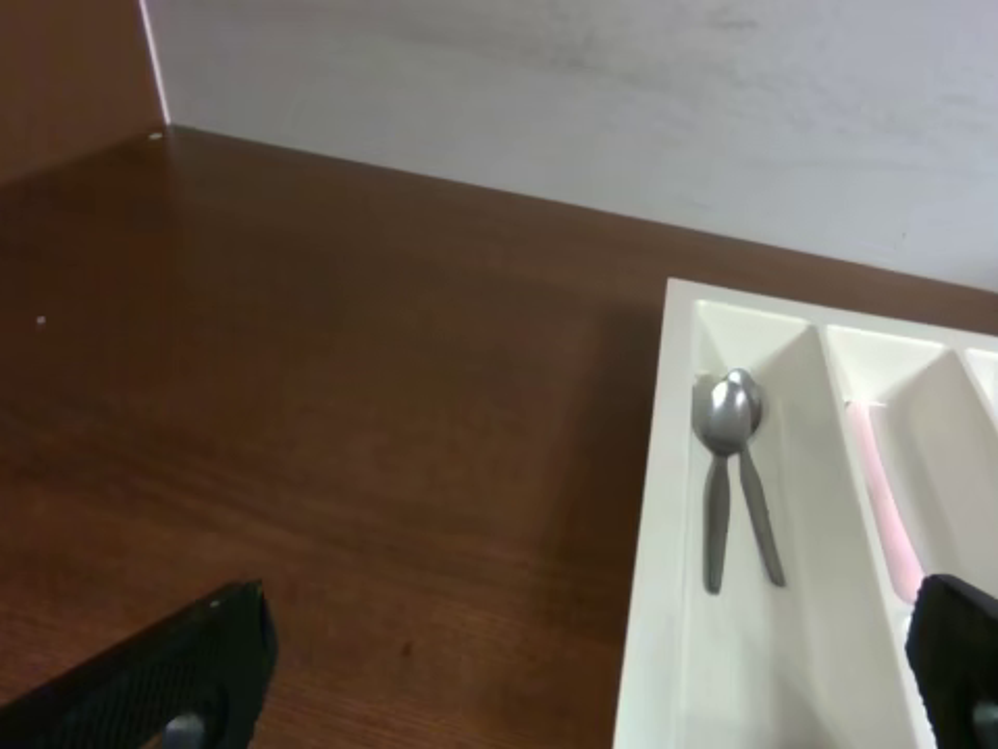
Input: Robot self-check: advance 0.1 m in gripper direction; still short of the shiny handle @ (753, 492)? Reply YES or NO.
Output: YES.
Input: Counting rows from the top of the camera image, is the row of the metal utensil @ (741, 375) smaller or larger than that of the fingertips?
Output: Smaller.
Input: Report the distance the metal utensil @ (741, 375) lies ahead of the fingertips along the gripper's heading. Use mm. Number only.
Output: 300
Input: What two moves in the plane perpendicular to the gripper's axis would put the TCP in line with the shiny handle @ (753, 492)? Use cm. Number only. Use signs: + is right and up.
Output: [8.0, -13.4]
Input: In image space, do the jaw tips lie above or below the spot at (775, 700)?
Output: Above.
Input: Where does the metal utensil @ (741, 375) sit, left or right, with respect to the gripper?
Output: right
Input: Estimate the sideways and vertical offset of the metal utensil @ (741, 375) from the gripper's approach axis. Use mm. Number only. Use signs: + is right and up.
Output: [87, -109]
